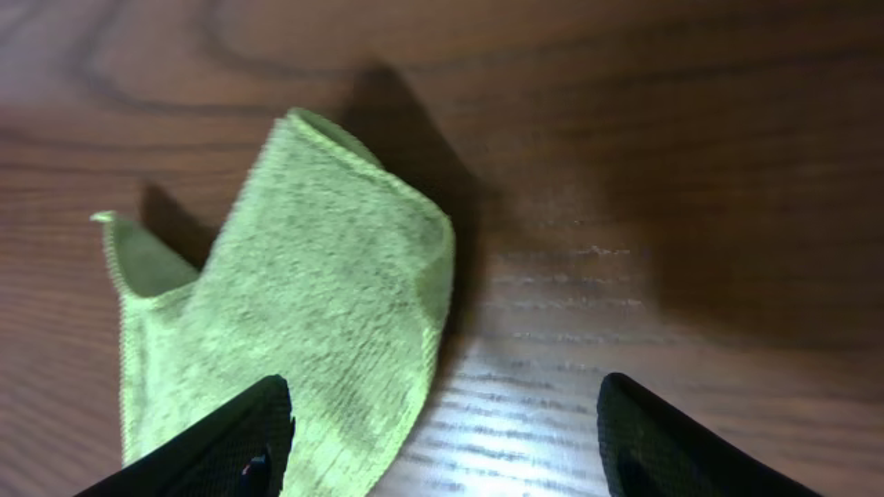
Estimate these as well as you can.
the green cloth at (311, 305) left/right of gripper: Left
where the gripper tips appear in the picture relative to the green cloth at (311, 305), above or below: Below
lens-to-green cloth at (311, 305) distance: 135 millimetres
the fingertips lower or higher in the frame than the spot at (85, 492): Higher
